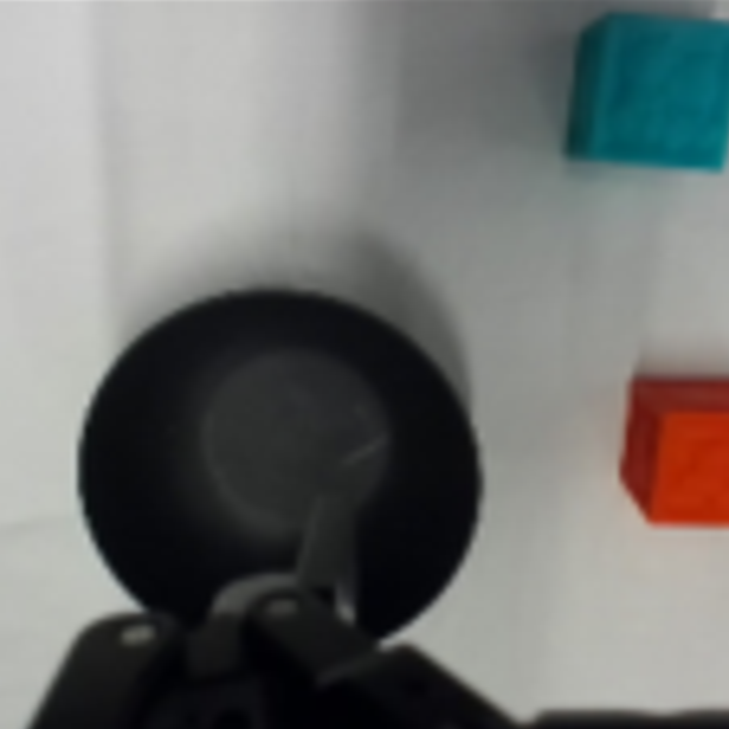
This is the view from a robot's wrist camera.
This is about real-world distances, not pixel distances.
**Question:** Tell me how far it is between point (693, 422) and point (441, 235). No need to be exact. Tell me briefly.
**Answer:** Around 15 cm.

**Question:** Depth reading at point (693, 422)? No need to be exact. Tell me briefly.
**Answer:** Roughly 33 cm.

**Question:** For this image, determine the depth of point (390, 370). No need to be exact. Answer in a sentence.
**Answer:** I'd estimate 37 cm.

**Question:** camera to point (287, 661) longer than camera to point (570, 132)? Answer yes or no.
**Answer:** no

